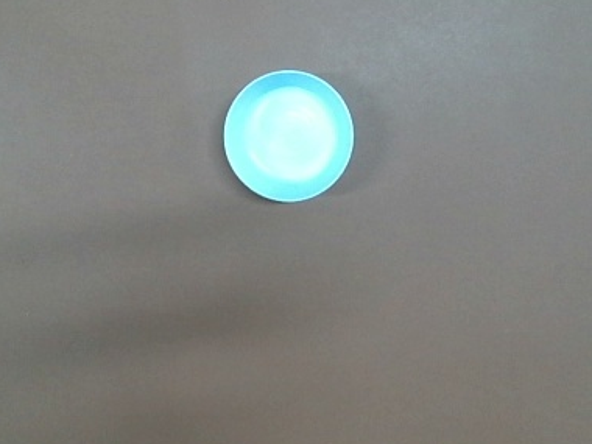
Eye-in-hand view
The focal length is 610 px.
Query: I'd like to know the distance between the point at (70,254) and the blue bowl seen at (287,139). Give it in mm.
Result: 259 mm
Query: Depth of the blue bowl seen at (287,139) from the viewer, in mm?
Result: 601 mm
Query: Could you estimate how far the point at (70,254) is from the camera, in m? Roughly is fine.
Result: 0.63 m
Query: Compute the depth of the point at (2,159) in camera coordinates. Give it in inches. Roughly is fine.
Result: 24 in
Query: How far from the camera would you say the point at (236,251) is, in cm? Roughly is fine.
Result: 63 cm
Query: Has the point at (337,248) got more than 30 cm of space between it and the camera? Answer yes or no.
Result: yes
